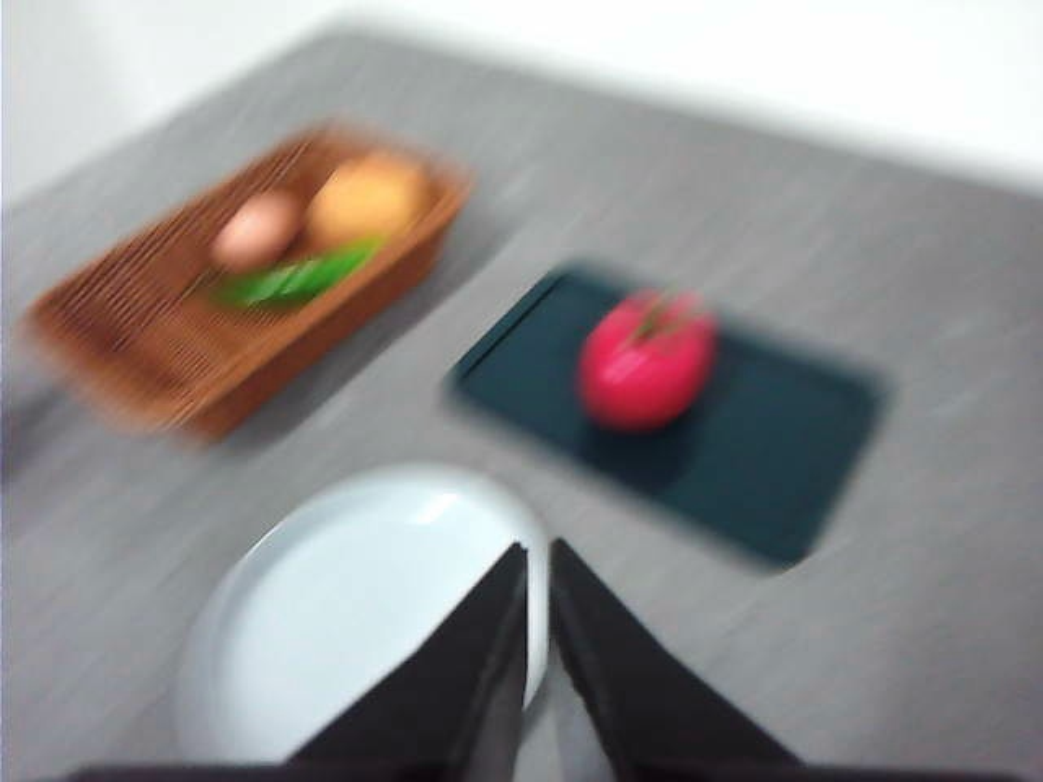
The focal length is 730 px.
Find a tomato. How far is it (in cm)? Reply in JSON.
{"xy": [646, 359], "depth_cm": 43.7}
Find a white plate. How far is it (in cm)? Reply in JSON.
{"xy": [346, 587], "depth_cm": 42.1}
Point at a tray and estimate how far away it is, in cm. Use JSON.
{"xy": [160, 357], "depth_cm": 56.1}
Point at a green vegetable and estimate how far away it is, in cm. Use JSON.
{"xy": [295, 284], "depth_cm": 56.0}
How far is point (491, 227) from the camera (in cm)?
65.1
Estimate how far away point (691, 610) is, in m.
0.40
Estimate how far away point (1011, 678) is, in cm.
36.2
